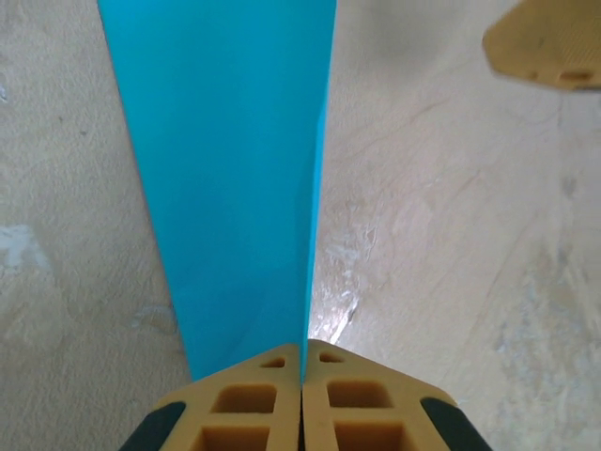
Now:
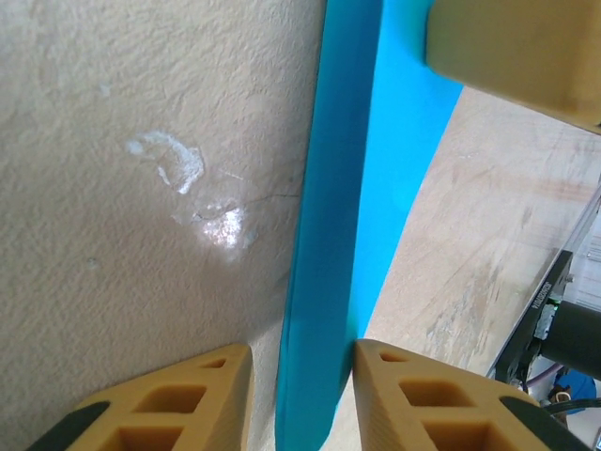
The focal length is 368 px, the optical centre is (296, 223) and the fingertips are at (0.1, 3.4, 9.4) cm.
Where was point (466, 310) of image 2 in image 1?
[542, 308]
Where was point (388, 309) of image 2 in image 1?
[421, 345]
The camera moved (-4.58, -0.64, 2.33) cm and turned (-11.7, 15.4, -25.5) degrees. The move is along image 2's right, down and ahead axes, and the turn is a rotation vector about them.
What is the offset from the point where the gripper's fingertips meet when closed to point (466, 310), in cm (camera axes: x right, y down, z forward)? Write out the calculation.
Match in image 1: (542, 308)
Lens distortion: small
With the camera's turn undone = (542, 308) rotated by (11.7, -15.4, 25.5) degrees = (379, 291)
Parallax in x = 379 - 466 = -87 px
Pixels from centre = 379 - 296 = 83 px
Depth = (focal length * move right - pixels from centre * move ahead) / parallax = (368 * (-4.58) - 83 * 2.33) / (-87) = (-1685.44 - 193.39) / (-87) = -1878.83 / (-87) = 21.6 cm
Right of the camera ≈ 10.1 cm
Down from the camera ≈ 5.2 cm
From the fingertips = (right, down, depth) - fingertips = (10.1, 5.2, 21.6) - (0.1, 3.4, 9.4) = (10.0, 1.8, 12.2) cm
Between the fingers? no
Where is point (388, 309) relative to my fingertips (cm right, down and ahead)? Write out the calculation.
Match in image 1: (421, 345)
Lens distortion: small
With the camera's turn undone = (421, 345) rotated by (11.7, -15.4, 25.5) degrees = (274, 282)
Parallax in x = 274 - 388 = -114 px
Pixels from centre = 274 - 296 = -22 px
Depth = (focal length * move right - pixels from centre * move ahead) / parallax = (368 * (-4.58) - (-22) * 2.33) / (-114) = (-1685.44 - (-51.26)) / (-114) = -1634.18 / (-114) = 14.3 cm
Right of the camera = (x - centre x) * depth / focal length = (388 - 296) * 14.3 / 368 = 3.6 cm
Down from the camera = (y - centre y) * depth / focal length = (309 - 223) * 14.3 / 368 = 3.3 cm
From the fingertips = (right, down, depth) - fingertips = (3.6, 3.3, 14.3) - (0.1, 3.4, 9.4) = (3.5, -0.1, 4.9) cm
Between the fingers? no
